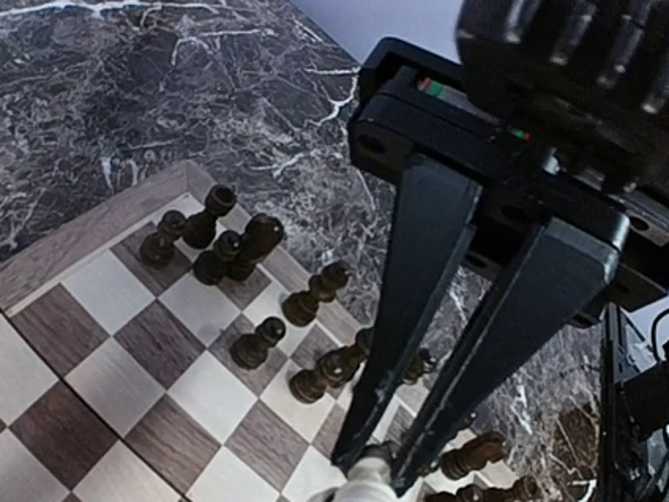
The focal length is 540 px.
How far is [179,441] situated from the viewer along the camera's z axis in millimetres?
190

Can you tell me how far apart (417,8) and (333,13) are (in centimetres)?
10.9

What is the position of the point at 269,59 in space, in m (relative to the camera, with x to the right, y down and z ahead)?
(-0.059, -0.173, 0.467)

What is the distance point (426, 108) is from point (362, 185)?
0.30m

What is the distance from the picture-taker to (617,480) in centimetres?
41.2

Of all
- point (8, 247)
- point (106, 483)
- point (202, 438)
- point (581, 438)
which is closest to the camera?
point (106, 483)

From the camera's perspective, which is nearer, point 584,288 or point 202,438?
point 584,288

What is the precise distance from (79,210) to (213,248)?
81mm

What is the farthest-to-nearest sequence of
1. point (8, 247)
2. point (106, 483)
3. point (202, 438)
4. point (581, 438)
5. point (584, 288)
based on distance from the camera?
point (581, 438) → point (8, 247) → point (202, 438) → point (106, 483) → point (584, 288)

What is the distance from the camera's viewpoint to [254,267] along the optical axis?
270 mm

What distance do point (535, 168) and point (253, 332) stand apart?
16.0 cm

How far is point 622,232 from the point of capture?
0.12 meters

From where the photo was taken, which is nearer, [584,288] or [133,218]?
[584,288]

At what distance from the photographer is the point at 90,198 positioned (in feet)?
0.86

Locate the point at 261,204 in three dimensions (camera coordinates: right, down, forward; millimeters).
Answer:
(-46, -30, 342)

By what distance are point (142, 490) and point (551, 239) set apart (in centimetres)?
15.5

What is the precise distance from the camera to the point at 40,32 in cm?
30.9

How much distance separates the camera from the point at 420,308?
0.12m

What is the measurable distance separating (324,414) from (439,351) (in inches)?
5.81

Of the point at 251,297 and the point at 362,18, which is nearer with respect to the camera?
the point at 251,297

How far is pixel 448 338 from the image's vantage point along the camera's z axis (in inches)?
14.99

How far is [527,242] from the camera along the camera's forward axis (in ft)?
0.39

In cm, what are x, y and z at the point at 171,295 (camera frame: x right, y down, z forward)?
(-7.1, 1.9, 22.9)
